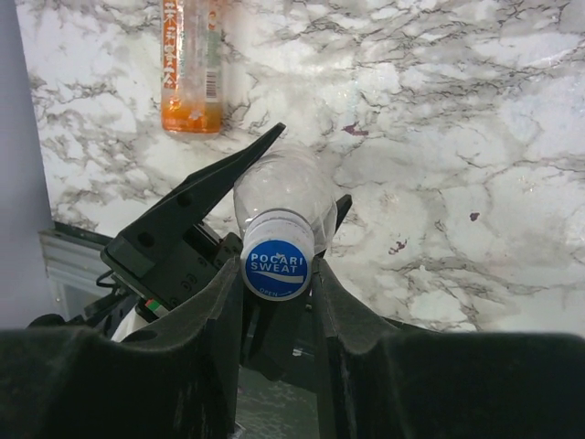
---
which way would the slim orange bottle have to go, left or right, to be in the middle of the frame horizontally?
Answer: right
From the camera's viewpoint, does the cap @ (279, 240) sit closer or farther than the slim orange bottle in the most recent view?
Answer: closer
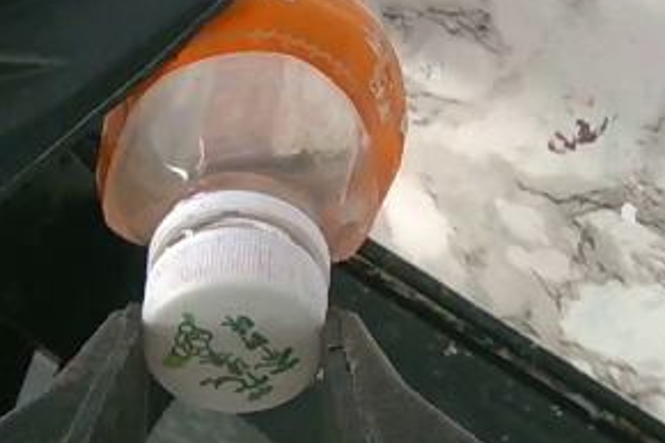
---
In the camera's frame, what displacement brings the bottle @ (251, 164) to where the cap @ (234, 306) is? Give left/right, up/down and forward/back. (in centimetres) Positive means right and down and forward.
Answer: -0.2, 2.3, -2.1
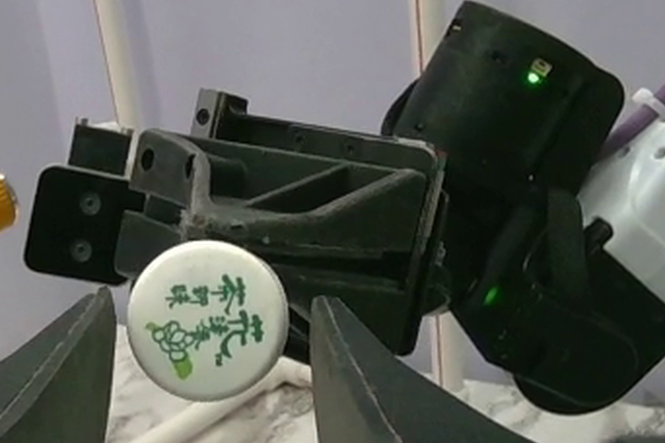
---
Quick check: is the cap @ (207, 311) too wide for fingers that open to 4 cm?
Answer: no
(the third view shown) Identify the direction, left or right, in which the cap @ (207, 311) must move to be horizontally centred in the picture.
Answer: right
